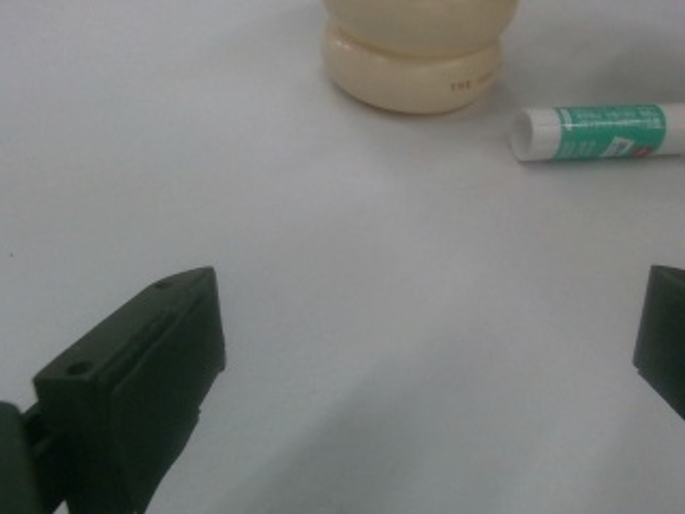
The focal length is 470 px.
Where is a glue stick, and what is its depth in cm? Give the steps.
Position in the image: (609, 131)
Endpoints: (609, 105), (610, 156)
Span in the image = sqrt((610 - 609)^2 + (156 - 105)^2) = 51 px
Actual span ≈ 2.5 cm
Distance = focal length * actual span / span in the image = 470 * 2.5 / 51 = 23.0 cm
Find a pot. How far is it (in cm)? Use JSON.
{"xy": [420, 48], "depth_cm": 22.0}
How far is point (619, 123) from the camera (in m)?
0.222
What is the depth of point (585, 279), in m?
0.186
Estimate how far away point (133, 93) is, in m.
0.245
